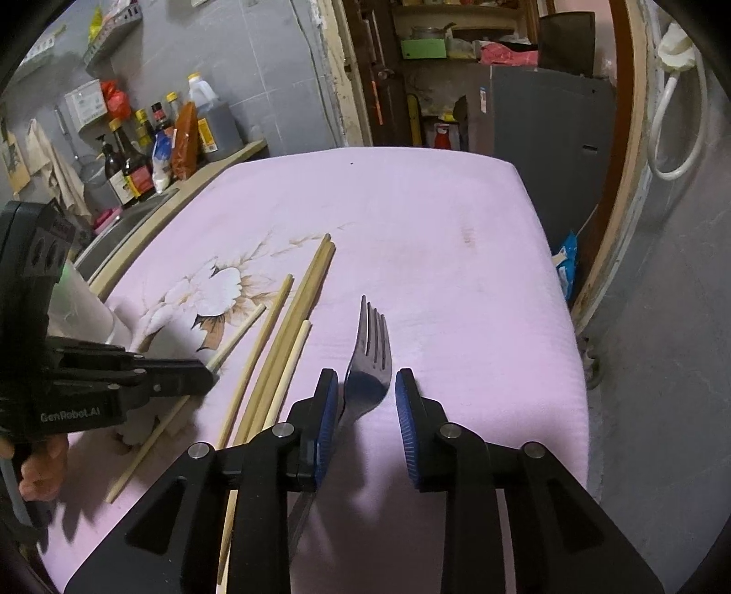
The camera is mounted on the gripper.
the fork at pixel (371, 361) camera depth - 5.2 inches.
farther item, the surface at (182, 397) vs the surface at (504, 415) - The surface at (182, 397).
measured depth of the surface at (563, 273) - 32.7 inches.
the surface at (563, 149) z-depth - 26.6 inches.
